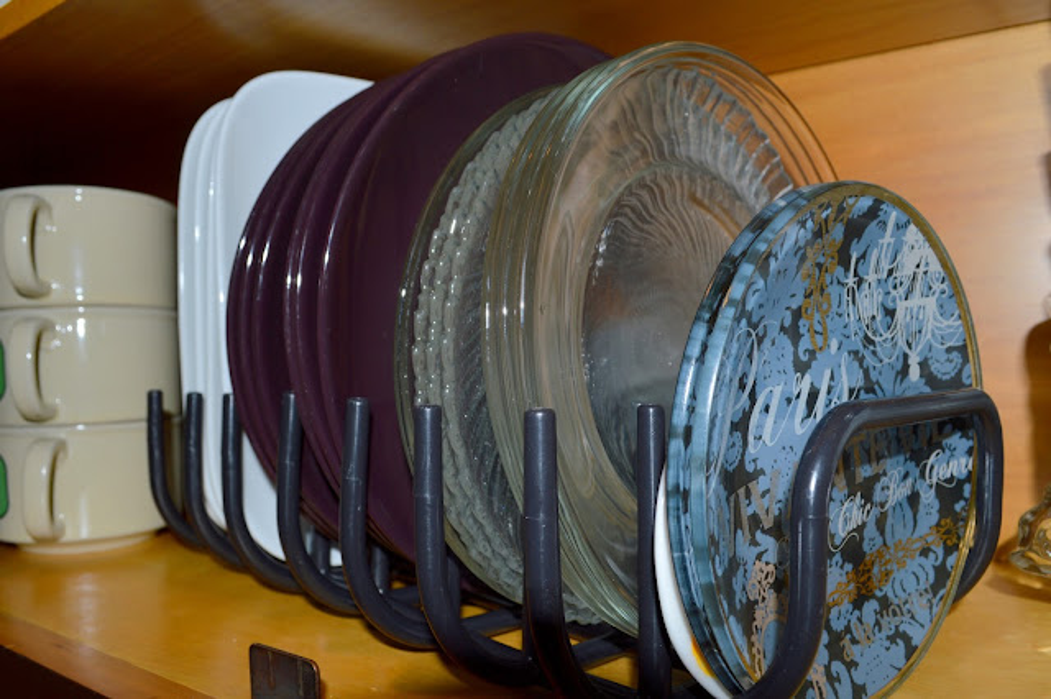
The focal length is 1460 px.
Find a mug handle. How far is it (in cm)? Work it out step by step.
Position in the image: (41, 491)
Edge pixels: (41, 540), (43, 440)
Apparent size = sqrt((43 - 41)**2 + (540 - 440)**2) = 100 px
Real size ~ 5.6 cm
Depth = focal length * real size / apparent size = 1460 * 5.6 / 100 = 81.8 cm
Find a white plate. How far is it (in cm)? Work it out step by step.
Position in the image: (235, 199)
Edge pixels: (255, 539), (270, 76)
Apparent size = sqrt((270 - 255)**2 + (539 - 76)**2) = 463 px
Real size ~ 23.9 cm
Depth = focal length * real size / apparent size = 1460 * 23.9 / 463 = 75.4 cm
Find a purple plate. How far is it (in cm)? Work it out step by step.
Position in the image: (390, 237)
Edge pixels: (330, 468), (473, 45)
Apparent size = sqrt((473 - 330)**2 + (468 - 45)**2) = 447 px
Real size ~ 20.6 cm
Depth = focal length * real size / apparent size = 1460 * 20.6 / 447 = 67.3 cm
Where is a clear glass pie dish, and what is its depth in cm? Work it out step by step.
Position in the image: (619, 269)
Edge pixels: (565, 580), (688, 43)
Apparent size = sqrt((688 - 565)**2 + (580 - 43)**2) = 551 px
Real size ~ 22.6 cm
Depth = focal length * real size / apparent size = 1460 * 22.6 / 551 = 59.9 cm
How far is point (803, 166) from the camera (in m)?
0.69
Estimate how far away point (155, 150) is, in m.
0.96
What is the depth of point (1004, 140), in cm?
73.6
